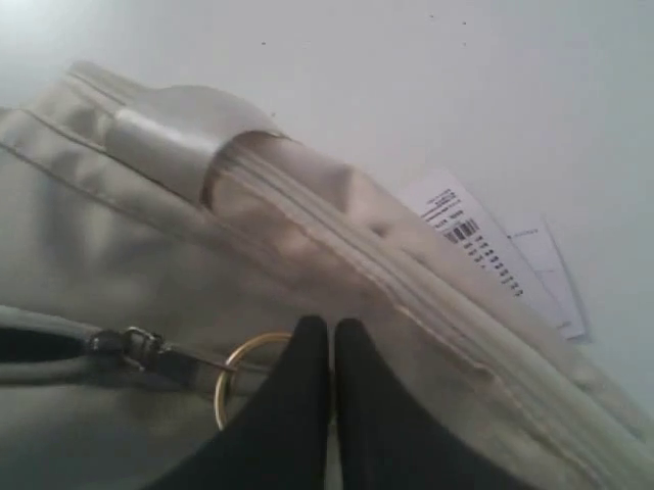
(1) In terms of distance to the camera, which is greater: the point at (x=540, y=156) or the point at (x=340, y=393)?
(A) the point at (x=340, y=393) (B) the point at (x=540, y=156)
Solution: B
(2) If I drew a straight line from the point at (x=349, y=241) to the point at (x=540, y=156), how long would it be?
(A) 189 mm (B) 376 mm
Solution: A
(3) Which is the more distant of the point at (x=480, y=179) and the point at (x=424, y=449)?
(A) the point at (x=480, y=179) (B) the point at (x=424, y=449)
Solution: A
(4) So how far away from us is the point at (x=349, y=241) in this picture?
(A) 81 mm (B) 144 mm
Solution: B
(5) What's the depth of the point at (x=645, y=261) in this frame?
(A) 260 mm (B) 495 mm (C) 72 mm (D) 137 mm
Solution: A
